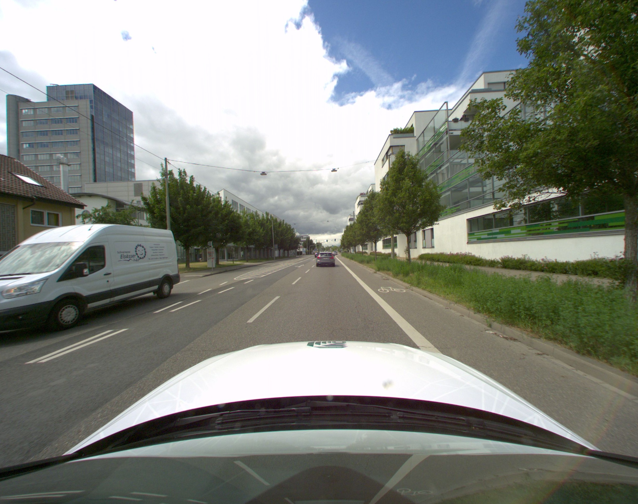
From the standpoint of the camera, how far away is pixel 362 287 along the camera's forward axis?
9.60m

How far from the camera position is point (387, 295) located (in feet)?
25.9

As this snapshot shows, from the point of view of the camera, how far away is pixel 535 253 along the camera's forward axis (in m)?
14.0

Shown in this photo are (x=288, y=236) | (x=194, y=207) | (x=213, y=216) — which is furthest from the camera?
(x=288, y=236)

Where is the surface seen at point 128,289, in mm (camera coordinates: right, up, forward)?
(-6072, -1179, 7426)

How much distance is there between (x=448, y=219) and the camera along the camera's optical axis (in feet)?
78.8

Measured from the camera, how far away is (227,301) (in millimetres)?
7601

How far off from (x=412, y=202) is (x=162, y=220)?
82.4 ft

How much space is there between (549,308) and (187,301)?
9.32m

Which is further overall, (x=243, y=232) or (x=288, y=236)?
(x=288, y=236)

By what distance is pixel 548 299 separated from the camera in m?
3.86

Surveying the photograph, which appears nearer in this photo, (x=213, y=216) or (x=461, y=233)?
(x=461, y=233)

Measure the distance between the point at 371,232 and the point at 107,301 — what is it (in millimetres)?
21659

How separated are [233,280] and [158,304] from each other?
6607 mm

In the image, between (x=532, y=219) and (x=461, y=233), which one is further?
(x=461, y=233)

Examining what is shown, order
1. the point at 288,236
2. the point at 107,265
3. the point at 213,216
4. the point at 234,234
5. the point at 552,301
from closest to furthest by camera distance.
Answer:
1. the point at 552,301
2. the point at 107,265
3. the point at 213,216
4. the point at 234,234
5. the point at 288,236

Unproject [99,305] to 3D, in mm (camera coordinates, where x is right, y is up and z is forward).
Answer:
(-5980, -1450, 6373)

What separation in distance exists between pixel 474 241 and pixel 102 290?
23.1 meters

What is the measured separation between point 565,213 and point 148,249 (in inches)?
805

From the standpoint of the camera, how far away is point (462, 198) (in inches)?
1037

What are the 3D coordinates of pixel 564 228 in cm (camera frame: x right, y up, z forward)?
(1411, 128, 1396)

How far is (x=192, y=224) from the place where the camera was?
23792mm

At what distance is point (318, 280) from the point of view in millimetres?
11977
